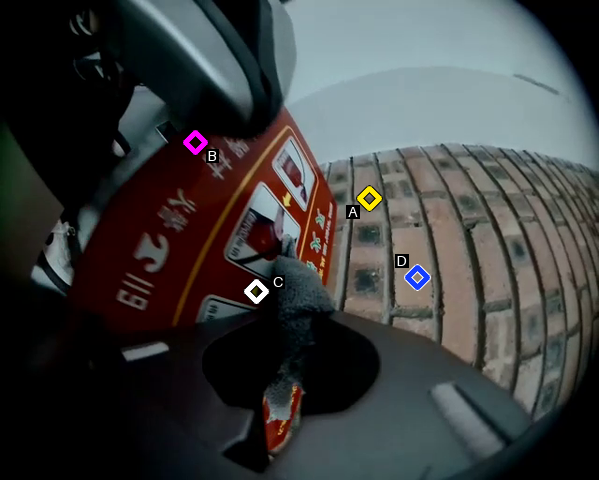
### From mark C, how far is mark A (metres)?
0.244

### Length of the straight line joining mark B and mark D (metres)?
0.238

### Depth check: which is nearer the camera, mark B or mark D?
mark B

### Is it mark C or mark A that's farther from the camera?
mark A

